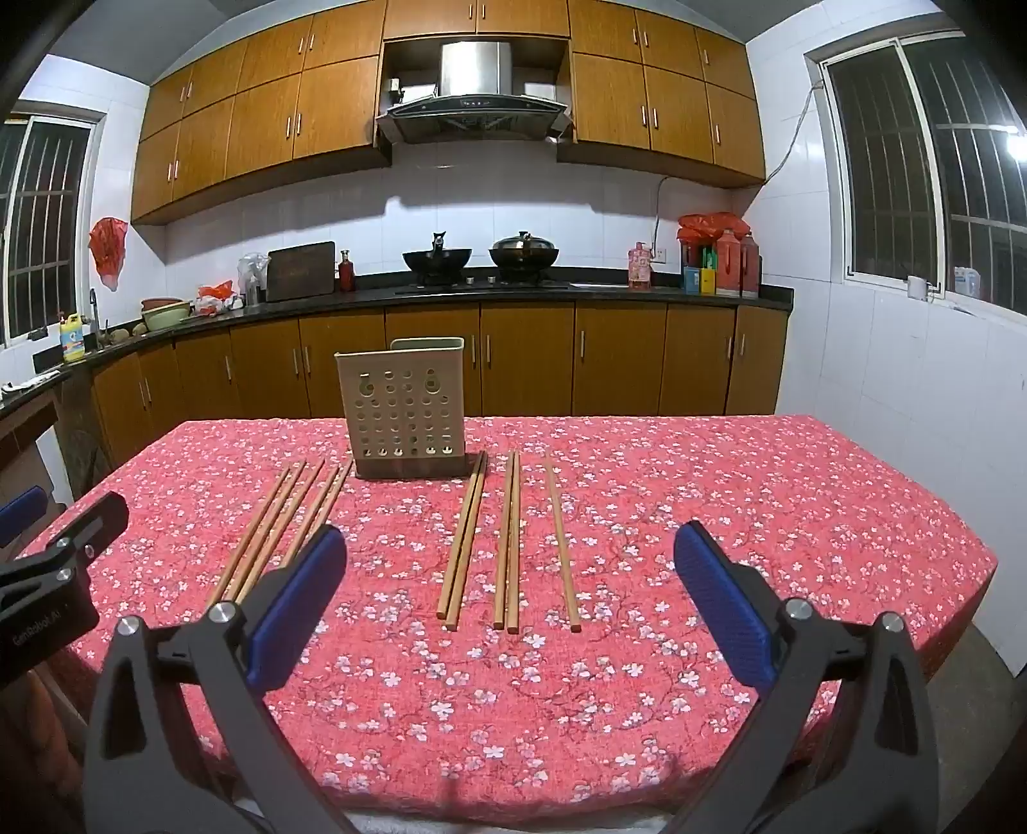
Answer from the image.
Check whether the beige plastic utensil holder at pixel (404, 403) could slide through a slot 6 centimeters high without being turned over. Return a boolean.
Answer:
False
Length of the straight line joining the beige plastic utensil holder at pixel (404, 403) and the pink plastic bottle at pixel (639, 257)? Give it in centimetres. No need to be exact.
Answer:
Approximately 194 centimeters
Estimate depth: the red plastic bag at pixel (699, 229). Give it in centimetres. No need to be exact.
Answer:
Approximately 184 centimeters
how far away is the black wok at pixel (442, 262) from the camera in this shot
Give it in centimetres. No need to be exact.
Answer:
Approximately 161 centimeters
